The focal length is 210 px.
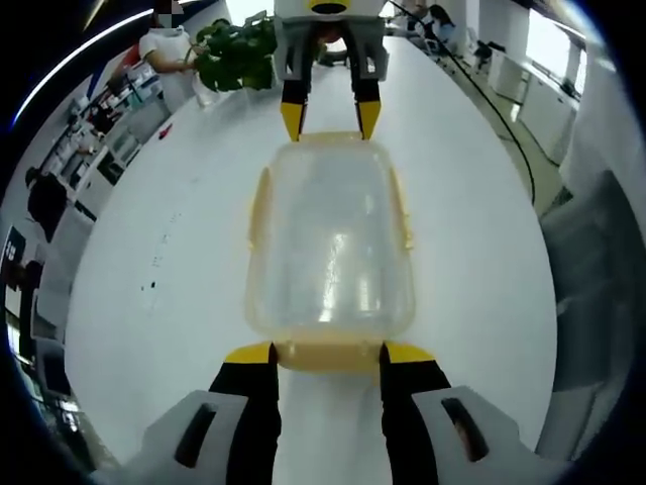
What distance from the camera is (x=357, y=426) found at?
146 millimetres

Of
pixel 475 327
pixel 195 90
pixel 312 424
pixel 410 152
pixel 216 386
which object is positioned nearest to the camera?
pixel 216 386

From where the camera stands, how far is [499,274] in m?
0.191

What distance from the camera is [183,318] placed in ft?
0.718

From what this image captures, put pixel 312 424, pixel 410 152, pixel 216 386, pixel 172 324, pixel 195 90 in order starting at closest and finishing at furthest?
pixel 216 386, pixel 312 424, pixel 172 324, pixel 410 152, pixel 195 90

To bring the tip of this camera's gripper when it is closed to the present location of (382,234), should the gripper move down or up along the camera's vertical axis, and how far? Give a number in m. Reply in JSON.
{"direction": "up", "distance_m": 0.059}

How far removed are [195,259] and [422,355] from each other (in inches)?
11.46

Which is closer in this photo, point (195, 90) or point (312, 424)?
point (312, 424)

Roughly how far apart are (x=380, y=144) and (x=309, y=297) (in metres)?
0.252

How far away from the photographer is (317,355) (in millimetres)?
105

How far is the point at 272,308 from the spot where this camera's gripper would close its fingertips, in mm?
76

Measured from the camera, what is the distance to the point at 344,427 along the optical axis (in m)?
0.146

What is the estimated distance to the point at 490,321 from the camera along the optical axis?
171 millimetres

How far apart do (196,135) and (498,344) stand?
74.3cm

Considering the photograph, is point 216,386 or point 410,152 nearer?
point 216,386

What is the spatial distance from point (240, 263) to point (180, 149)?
0.454 metres

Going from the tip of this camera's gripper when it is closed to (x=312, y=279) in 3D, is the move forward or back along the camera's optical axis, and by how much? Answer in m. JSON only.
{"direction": "forward", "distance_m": 0.066}

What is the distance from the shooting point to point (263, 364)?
8.3 cm

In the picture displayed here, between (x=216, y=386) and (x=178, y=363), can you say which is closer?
(x=216, y=386)

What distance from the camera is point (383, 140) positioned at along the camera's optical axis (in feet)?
1.037

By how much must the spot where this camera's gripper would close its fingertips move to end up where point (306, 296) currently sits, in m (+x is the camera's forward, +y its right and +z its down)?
(0.060, -0.017, -0.004)

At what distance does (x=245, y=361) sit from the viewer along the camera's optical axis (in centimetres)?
8.3

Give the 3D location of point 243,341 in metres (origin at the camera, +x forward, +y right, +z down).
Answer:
(0.200, -0.091, 0.104)

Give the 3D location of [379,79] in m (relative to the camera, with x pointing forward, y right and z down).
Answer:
(0.145, 0.045, -0.145)

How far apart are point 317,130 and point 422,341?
36.3cm

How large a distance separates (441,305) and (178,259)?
0.351 metres

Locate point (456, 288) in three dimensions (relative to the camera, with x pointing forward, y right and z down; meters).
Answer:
(0.195, 0.136, 0.048)
